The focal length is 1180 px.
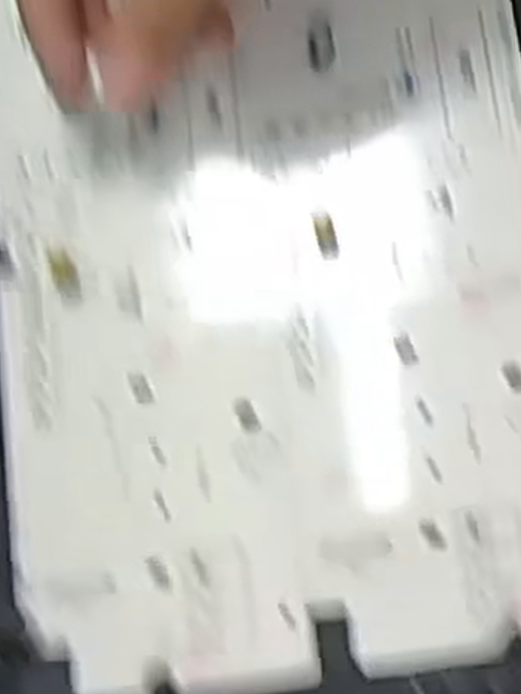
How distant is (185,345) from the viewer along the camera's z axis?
0.365 m

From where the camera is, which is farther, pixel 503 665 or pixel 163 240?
pixel 163 240

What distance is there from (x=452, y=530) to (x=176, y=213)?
0.130m

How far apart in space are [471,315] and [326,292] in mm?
45

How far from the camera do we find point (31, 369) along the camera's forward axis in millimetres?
372

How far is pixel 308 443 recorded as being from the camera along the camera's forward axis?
0.355 meters

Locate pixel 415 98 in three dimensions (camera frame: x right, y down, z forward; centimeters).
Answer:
(5.0, -8.0, 37.9)

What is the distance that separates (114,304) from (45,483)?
58mm

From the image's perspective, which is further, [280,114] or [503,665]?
[280,114]

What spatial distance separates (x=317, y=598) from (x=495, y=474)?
0.064 meters

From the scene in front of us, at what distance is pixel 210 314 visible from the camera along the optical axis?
0.366m

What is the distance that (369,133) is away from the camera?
0.381 metres

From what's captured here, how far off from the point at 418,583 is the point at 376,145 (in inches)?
5.46

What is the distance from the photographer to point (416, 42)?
0.382 m

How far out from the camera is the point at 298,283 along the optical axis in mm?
366

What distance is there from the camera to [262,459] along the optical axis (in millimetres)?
356

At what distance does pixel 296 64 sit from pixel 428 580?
0.557ft

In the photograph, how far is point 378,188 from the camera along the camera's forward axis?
1.225 ft

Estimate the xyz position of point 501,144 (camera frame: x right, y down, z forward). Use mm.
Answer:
(76, -64, 369)

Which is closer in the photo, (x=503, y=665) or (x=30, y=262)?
(x=503, y=665)

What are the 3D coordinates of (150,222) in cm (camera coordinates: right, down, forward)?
(-3.4, -3.9, 37.6)
